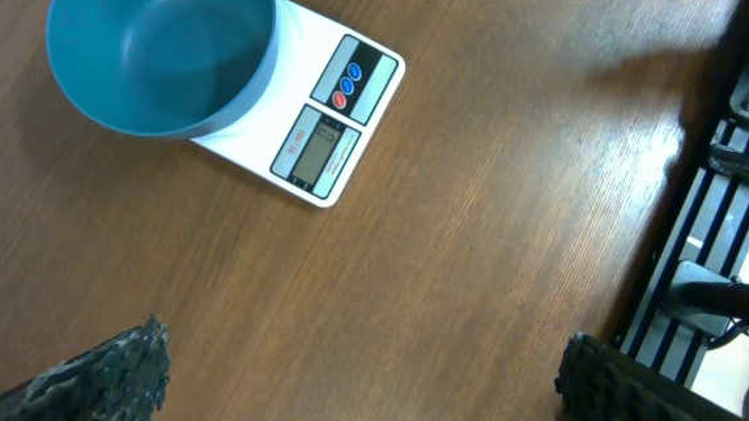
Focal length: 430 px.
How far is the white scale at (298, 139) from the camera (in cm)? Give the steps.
Actual size ≈ 15.1 cm
Edge pixels: (262, 176), (342, 26)
Apparent size = √((342 - 262)² + (176 - 26)²) = 170 px
Distance = focal length · actual size / apparent size = 430 · 15.1 / 170 = 38.2 cm
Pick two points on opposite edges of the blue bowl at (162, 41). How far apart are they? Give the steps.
Actual size ≈ 16.4 cm
Edge pixels: (47, 52), (276, 52)
Apparent size = 276 - 47 = 229 px
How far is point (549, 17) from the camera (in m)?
0.396
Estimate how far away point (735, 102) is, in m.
0.351
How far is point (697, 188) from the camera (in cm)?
35.5
